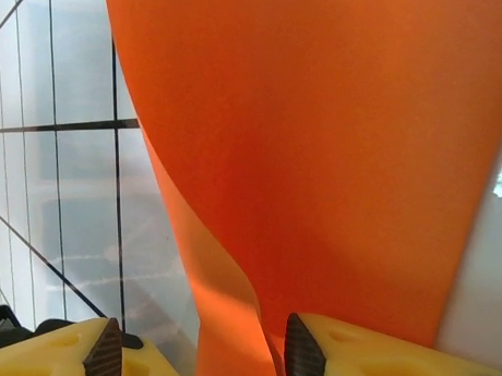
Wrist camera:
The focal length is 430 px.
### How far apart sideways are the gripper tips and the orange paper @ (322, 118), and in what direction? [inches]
Estimate: 1.0 inches to the right.

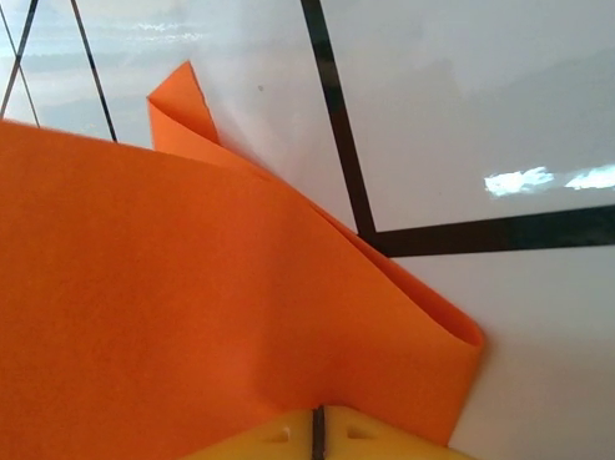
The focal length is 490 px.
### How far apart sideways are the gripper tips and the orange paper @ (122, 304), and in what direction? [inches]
Estimate: 1.4 inches to the left.

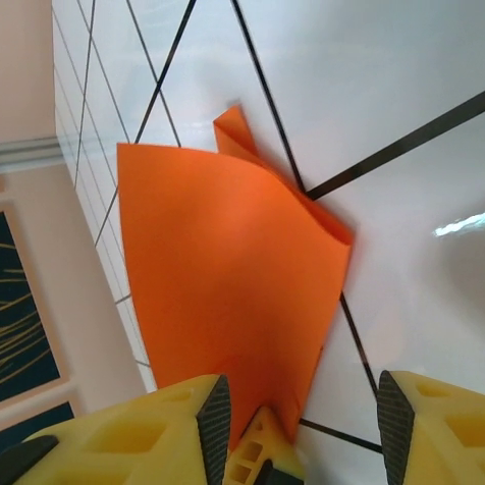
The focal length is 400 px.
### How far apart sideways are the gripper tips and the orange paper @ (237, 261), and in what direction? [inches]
Estimate: 1.1 inches to the left.

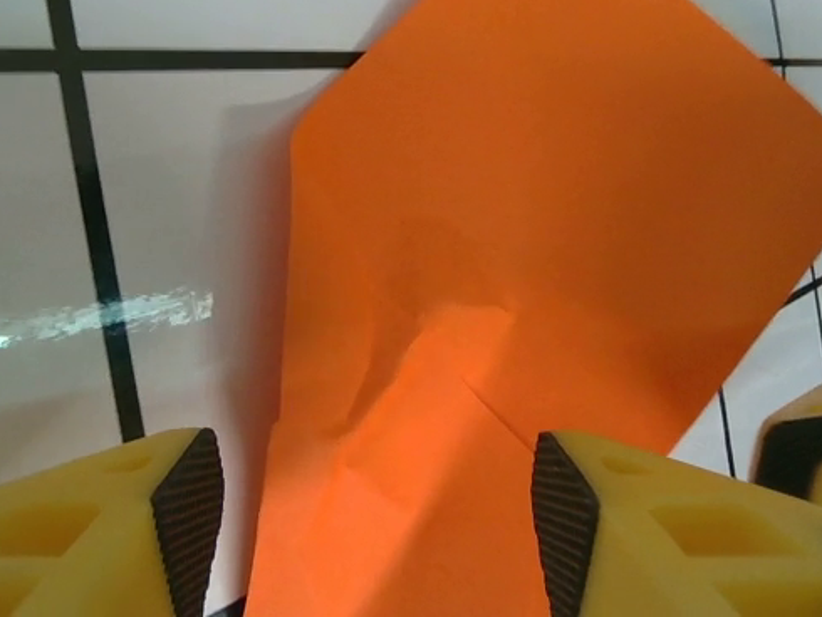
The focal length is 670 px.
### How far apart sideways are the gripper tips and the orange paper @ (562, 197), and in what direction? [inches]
Estimate: 1.7 inches to the right.

